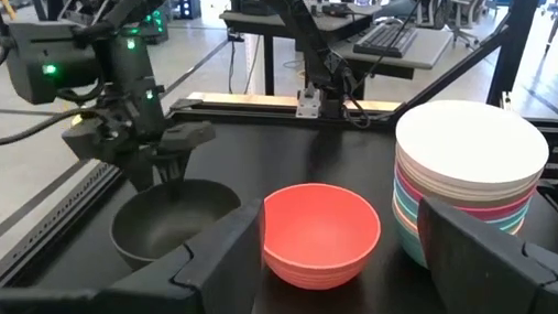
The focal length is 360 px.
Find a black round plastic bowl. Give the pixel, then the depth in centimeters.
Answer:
(171, 220), 50.5 centimeters

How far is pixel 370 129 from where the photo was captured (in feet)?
2.62

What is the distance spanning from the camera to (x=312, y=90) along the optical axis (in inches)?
34.22

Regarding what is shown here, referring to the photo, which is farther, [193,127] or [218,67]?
[218,67]

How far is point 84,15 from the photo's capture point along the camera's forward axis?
1.286ft

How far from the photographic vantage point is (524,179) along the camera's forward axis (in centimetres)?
30.9

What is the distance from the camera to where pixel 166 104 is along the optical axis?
3.24m

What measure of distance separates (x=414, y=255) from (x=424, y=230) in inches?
14.03

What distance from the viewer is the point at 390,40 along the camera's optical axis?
120.4 cm

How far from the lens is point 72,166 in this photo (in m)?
2.26

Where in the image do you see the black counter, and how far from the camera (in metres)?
[319, 162], 0.681 metres

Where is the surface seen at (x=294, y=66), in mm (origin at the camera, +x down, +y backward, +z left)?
(-957, -3773, -170)

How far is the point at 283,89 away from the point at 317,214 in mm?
2815

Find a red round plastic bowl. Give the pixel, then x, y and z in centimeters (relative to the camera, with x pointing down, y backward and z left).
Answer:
(321,233), at (10.2, -47.6, -5.8)

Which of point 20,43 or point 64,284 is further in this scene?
point 64,284

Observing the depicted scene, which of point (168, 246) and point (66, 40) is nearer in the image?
point (66, 40)

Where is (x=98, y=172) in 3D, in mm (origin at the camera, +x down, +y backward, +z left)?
(28, -676, 326)

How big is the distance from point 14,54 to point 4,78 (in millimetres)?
4229

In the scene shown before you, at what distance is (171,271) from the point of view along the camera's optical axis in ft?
0.21

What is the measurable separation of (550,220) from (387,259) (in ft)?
0.92
